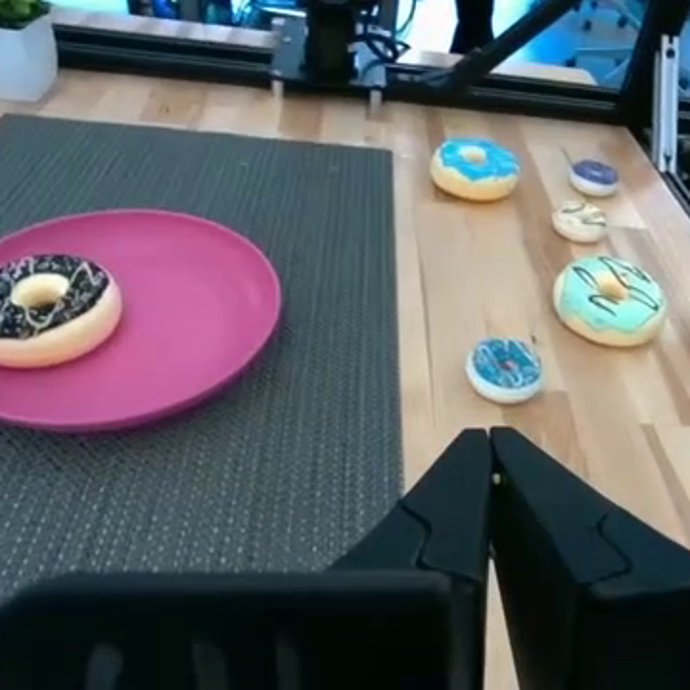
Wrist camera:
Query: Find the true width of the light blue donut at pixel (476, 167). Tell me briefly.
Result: About 80 millimetres across.
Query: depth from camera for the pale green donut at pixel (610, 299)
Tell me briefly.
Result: Close to 440 millimetres.
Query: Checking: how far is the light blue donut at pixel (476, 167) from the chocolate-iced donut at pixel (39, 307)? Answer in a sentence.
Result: I get 365 millimetres.
